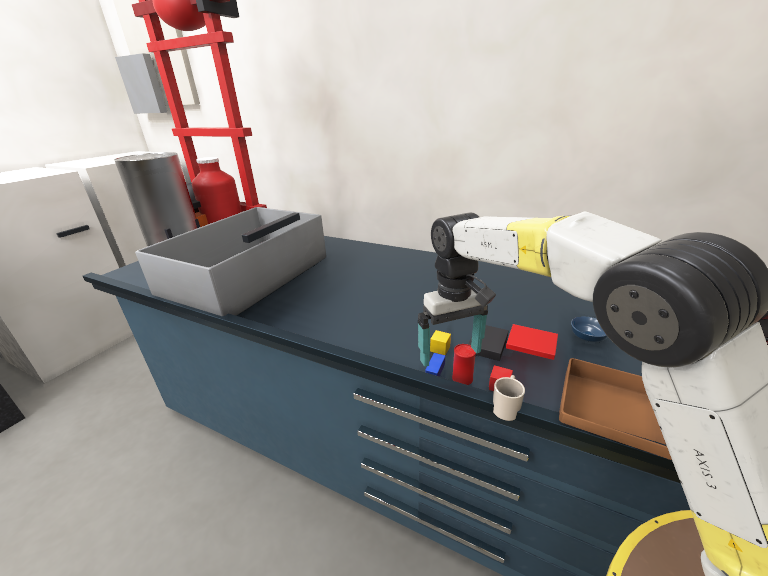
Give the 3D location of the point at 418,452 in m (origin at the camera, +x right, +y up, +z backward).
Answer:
(0.114, -0.545, -1.186)

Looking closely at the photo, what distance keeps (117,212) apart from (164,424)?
1642mm

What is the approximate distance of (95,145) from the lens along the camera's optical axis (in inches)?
115.61

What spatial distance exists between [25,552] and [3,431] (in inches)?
36.84

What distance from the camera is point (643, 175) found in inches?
68.16

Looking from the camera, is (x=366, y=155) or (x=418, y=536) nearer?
(x=418, y=536)

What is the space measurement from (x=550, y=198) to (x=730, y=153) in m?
0.727

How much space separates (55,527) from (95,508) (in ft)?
0.475

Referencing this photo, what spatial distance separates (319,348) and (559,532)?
35.78 inches

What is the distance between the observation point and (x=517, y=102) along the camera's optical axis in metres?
1.832

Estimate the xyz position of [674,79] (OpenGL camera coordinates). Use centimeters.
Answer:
(124.8, 89.6, -153.6)

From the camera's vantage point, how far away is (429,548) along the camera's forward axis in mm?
1439

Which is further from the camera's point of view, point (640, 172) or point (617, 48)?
point (640, 172)

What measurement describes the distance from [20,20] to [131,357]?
7.922ft

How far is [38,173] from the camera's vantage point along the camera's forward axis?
2.311 metres

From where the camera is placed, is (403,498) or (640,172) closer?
(403,498)

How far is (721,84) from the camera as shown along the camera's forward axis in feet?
4.856

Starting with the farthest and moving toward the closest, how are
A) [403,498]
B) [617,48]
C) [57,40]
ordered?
[57,40], [617,48], [403,498]

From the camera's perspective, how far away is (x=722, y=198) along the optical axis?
163.7 centimetres

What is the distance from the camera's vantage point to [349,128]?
2.313 m

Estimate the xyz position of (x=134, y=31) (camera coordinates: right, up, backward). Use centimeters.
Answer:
(-188.3, 193.6, -269.8)

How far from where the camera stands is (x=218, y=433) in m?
1.978

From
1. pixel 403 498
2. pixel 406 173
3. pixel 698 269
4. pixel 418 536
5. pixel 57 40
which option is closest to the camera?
pixel 698 269
